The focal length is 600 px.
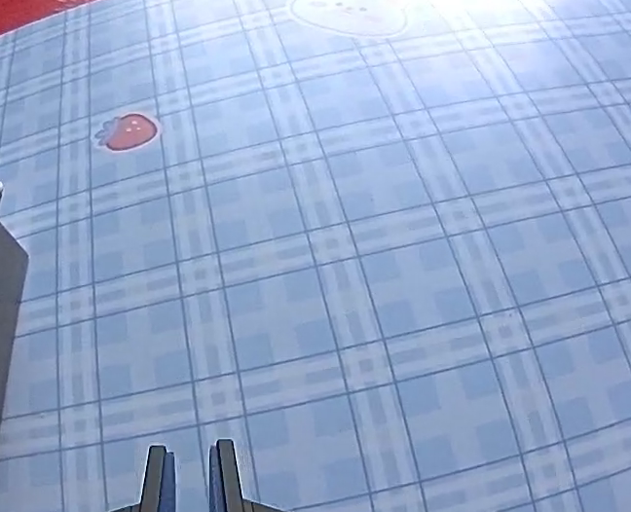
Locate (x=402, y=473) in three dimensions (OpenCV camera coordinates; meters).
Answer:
(0.029, 0.067, 0.179)

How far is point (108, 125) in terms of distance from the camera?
27.4 centimetres

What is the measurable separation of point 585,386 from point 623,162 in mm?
108

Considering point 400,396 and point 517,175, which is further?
point 517,175

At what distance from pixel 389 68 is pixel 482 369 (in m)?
0.151

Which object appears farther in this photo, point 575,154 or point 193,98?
point 193,98

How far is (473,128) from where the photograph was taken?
253 mm

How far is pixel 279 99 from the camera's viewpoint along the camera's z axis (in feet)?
0.888

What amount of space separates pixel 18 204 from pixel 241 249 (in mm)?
112

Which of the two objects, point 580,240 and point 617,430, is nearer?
point 617,430

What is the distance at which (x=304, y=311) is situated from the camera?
0.212 m

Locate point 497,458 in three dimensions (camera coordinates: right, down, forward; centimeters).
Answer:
(6.0, 6.2, 17.9)

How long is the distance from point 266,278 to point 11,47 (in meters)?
0.243

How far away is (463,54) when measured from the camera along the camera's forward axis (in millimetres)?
280

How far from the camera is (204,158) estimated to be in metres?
0.255

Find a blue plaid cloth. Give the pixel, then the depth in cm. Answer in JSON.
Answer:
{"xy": [392, 263], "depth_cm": 22.0}

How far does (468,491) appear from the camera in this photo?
0.573 ft

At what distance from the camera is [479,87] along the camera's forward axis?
0.266 metres
